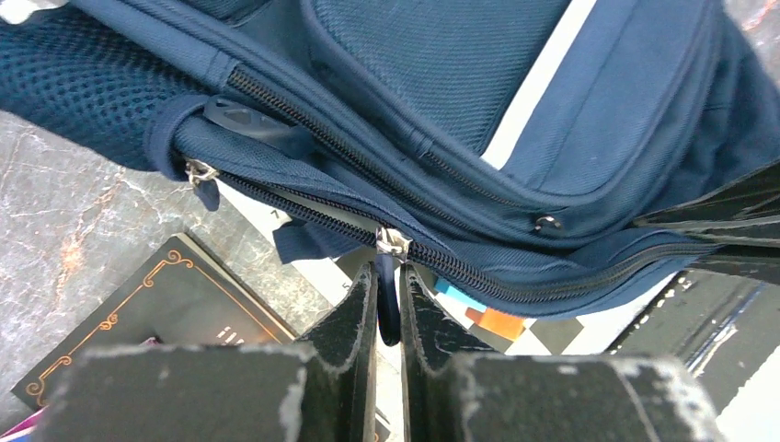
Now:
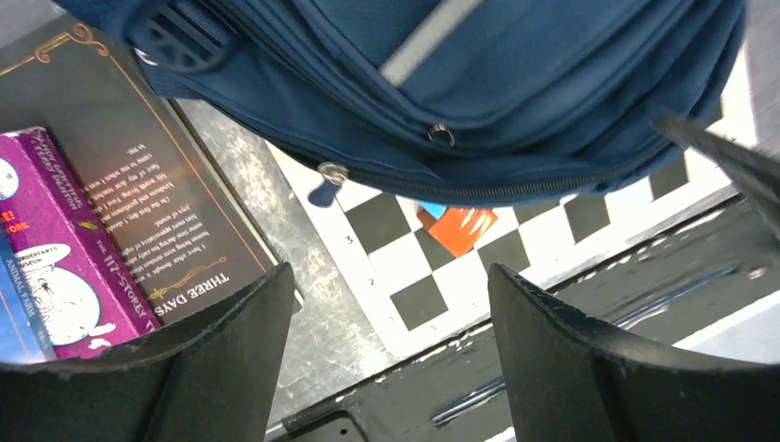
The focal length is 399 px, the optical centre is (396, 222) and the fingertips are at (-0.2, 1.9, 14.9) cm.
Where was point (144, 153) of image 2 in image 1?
[230, 333]
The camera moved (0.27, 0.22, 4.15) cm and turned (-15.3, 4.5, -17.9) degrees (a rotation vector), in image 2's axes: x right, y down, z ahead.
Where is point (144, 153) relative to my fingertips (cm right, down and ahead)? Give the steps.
Match in image 1: (230, 333)
Lens distortion: small
With the camera's turn undone = (230, 333) rotated by (15.3, -4.5, 17.9) degrees = (186, 166)
Shift in x = 186 - 144 = 42 px
Pixels from centre = 186 - 396 = -210 px
Depth = (focal length * move right - pixels from centre * move ahead) / shift = (399 * 0.27 - (-210) * 4.15) / 42 = (107.73 - (-871.5)) / 42 = 979.23 / 42 = 23.3 cm
Right of the camera ~ -14.9 cm
Down from the camera ~ -4.1 cm
From the fingertips = (right, down, depth) - fingertips = (-14.9, -4.1, 23.3) - (-0.2, 1.9, 14.9) = (-14.7, -6.0, 8.4) cm
Between the fingers? no
